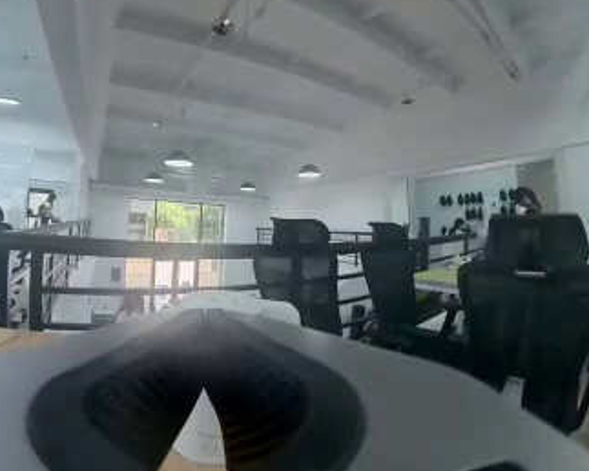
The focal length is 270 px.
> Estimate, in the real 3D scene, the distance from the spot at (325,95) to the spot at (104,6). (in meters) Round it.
4.24 meters.
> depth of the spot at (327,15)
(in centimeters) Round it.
263 centimeters.
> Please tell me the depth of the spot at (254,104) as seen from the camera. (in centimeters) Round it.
507 centimeters.
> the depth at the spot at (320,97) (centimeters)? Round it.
519 centimeters.
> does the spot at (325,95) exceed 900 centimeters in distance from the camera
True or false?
False.
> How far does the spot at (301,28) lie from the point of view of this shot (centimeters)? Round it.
309 centimeters.
